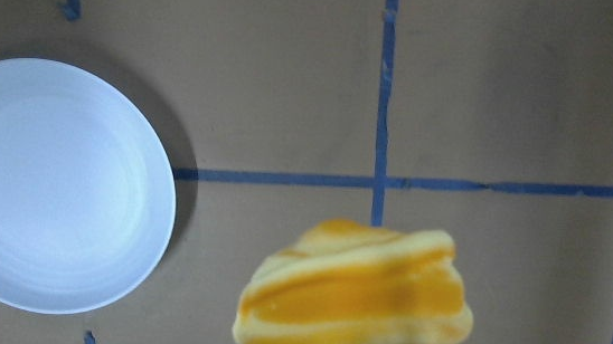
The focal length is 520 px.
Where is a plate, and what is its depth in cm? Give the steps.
Position in the image: (55, 181)
Edge pixels: (62, 63), (62, 314)
Span in the image = 314 - 63 = 251 px
Real span ≈ 20.2 cm
Depth = focal length * real span / span in the image = 520 * 20.2 / 251 = 41.8 cm
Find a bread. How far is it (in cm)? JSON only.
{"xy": [351, 314], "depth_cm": 12.4}
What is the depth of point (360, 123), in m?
0.429
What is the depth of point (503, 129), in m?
0.437
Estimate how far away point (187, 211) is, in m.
0.442
